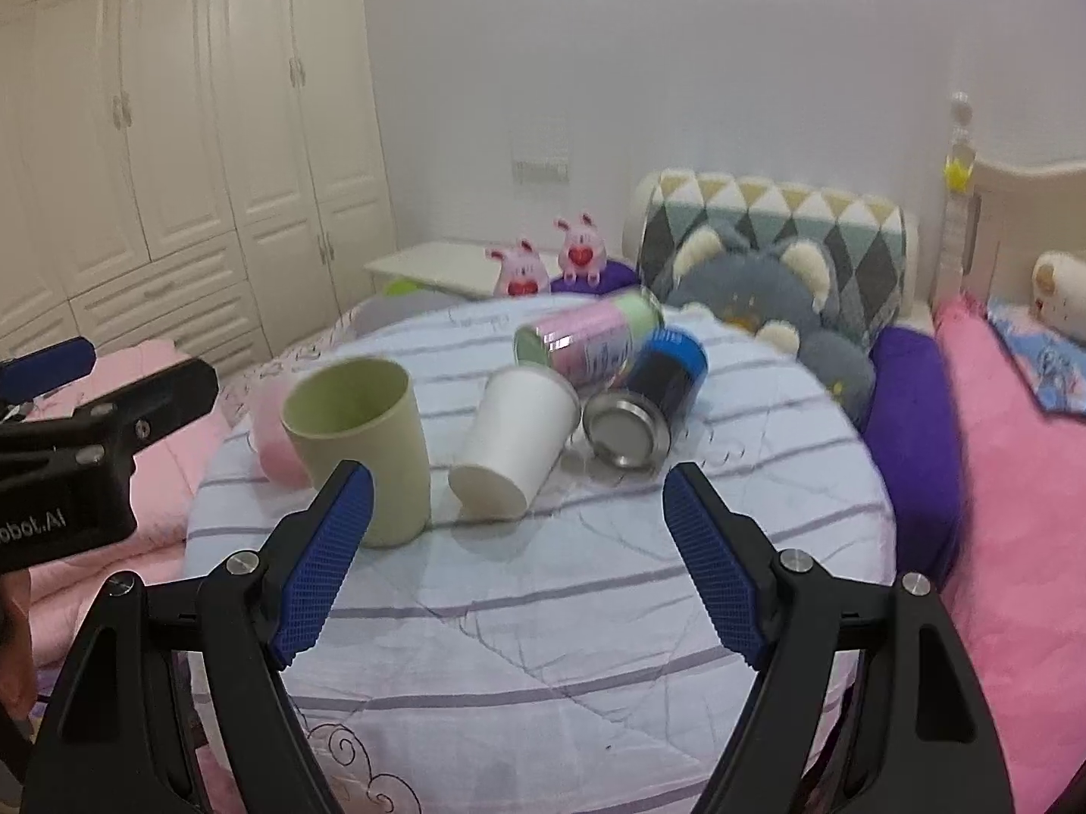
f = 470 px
If the white paper cup at (526, 418) drifted to the right in the image, would it gain clearance from the pale green cup at (354, 408)?
Options: no | yes
Answer: yes
Should I advise someone starting from the pale green cup at (354, 408) to search to the right in the image for the blue can at (631, 418)?
Options: yes | no
Answer: yes
